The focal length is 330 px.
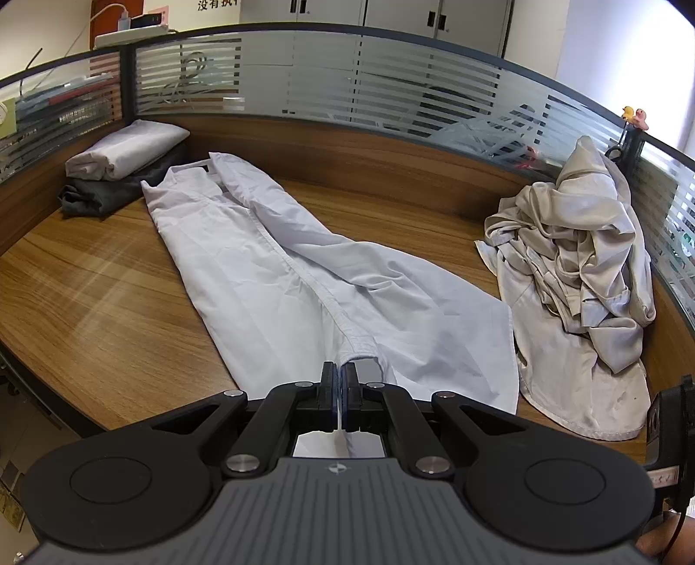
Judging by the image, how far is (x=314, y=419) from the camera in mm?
93

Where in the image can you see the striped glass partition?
(348, 74)

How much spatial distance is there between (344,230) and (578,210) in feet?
1.314

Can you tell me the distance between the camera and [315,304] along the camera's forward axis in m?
0.383

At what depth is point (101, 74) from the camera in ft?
1.631

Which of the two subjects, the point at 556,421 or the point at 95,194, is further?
the point at 95,194

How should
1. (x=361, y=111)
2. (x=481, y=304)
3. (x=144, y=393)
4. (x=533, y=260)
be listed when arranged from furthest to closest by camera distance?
(x=361, y=111) > (x=533, y=260) > (x=481, y=304) > (x=144, y=393)

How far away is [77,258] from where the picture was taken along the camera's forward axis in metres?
0.409

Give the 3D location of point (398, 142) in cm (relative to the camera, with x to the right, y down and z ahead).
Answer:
(11.2, -29.4, 59.1)

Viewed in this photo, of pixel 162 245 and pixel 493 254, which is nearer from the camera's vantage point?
pixel 162 245

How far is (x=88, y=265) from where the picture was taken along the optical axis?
15.77 inches

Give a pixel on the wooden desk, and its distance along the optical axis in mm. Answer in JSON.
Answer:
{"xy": [109, 296], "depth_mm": 363}

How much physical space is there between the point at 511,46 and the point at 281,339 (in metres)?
2.194

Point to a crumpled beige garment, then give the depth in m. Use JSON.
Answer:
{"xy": [578, 278], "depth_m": 0.426}

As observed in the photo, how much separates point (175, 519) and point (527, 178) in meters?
0.719

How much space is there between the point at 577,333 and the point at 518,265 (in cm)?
15.7

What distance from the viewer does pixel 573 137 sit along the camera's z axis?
486 millimetres

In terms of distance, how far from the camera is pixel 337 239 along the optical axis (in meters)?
0.460

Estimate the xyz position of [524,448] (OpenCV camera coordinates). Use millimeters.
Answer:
(42, 36, 60)

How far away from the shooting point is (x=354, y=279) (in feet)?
1.404

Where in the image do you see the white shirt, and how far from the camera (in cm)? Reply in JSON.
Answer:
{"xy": [278, 278], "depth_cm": 40.6}
